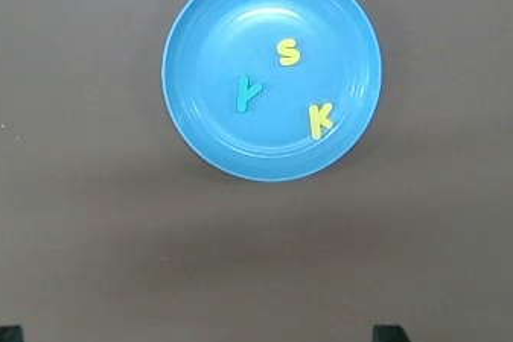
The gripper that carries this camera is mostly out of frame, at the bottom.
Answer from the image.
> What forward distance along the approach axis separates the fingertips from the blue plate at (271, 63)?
The fingertips would draw level with the blue plate at (271, 63) after a forward move of 393 millimetres.
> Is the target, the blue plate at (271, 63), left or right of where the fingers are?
To reach the blue plate at (271, 63), the hand has to go right.
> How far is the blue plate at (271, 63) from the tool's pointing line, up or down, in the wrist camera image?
To bring the jaws onto the blue plate at (271, 63) vertically in the wrist view, the gripper should travel 77 millimetres up.
